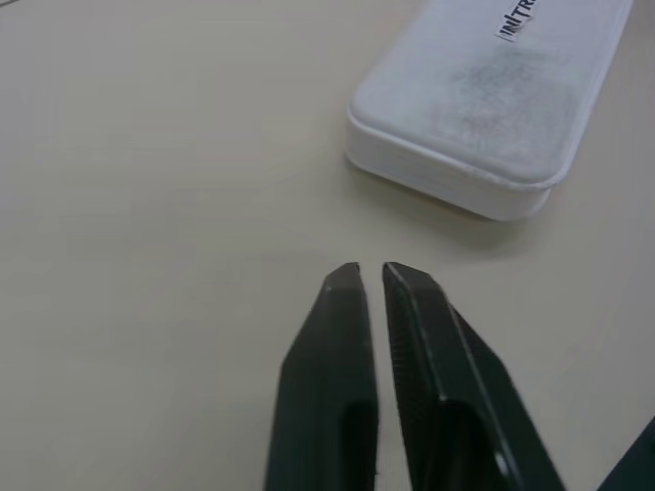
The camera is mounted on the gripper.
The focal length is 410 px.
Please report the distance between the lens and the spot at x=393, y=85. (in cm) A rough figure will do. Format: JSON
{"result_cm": 14}

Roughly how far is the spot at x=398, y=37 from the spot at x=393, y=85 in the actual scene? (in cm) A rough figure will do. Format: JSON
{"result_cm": 3}

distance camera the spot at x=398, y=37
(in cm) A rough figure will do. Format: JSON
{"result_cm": 15}

